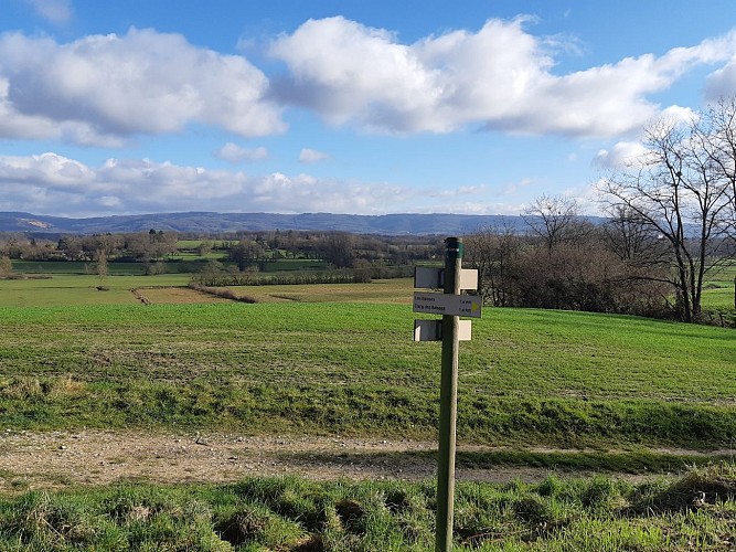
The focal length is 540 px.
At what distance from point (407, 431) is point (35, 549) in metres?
7.98

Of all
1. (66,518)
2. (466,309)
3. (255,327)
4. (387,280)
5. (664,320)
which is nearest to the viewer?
(466,309)

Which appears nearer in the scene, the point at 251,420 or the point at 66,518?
the point at 66,518

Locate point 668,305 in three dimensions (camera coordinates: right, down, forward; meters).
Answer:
(22.33, 2.18, 40.12)

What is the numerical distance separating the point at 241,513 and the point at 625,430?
32.2 ft

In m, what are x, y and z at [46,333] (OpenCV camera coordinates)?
(-12.91, 2.33, 21.69)

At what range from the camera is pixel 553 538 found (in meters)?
5.09

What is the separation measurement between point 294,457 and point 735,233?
34.7 metres

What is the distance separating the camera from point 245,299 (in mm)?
53750

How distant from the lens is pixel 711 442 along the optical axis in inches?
471

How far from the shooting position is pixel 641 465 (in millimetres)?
10133

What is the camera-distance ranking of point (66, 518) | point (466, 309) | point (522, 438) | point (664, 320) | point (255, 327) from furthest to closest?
point (664, 320), point (255, 327), point (522, 438), point (66, 518), point (466, 309)

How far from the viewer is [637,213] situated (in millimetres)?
38219

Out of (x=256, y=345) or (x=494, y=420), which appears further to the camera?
(x=256, y=345)

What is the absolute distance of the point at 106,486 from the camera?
7.62 metres

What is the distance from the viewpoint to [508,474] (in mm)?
9203

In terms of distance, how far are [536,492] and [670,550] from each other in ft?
7.43

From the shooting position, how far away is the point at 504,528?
220 inches

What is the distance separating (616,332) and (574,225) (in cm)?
3314

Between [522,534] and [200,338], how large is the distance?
18300mm

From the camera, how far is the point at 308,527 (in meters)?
5.50

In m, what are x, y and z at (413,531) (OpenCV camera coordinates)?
(0.45, 2.55, 5.38)

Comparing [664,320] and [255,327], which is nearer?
[255,327]
